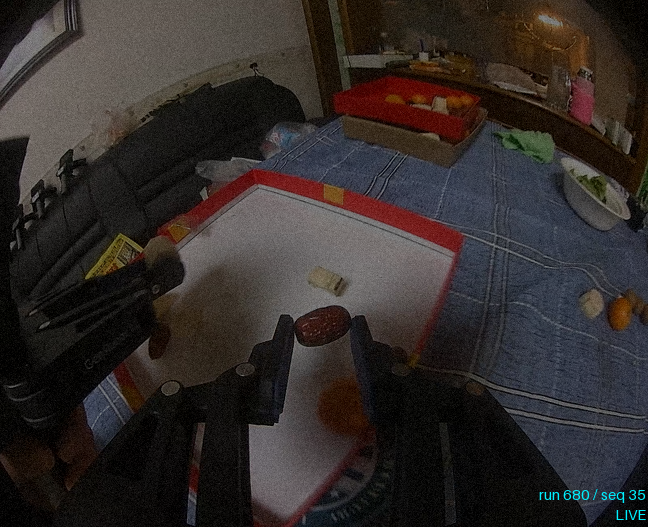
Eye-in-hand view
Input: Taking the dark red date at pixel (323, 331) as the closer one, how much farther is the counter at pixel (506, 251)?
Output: Roughly 8.2 cm
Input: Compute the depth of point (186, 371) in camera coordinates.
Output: Roughly 15.9 cm
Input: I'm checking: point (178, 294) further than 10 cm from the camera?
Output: Yes
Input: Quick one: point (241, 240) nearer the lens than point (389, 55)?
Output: Yes
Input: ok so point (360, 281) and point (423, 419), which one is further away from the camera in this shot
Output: Point (360, 281)
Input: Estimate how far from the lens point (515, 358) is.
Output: Roughly 13.1 cm
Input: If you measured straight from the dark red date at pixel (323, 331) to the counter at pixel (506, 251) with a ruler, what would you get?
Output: Roughly 20.4 cm
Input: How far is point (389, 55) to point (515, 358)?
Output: Roughly 105.2 cm
